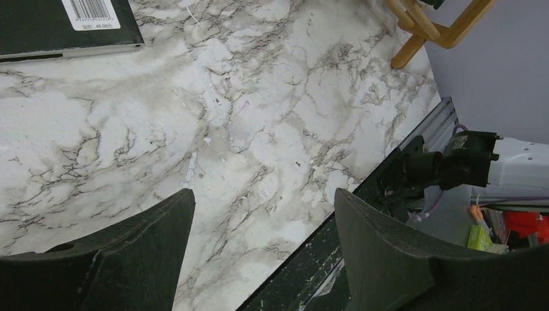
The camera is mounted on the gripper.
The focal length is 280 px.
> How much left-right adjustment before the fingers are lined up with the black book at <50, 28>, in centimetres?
Around 16.2 centimetres left.
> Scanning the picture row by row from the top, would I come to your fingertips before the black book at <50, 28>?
No.
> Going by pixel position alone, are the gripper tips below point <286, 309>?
No.
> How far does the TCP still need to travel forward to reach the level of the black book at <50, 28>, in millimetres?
The black book at <50, 28>: 128 millimetres.
